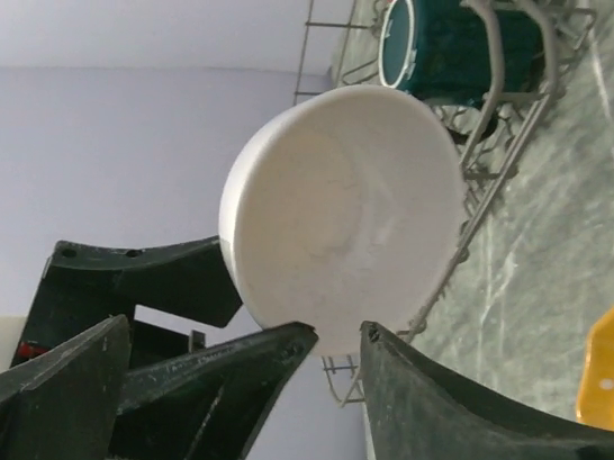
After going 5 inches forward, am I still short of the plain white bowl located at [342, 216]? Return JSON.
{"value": false}

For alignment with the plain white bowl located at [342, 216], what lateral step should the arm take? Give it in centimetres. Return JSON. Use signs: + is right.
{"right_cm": 4}

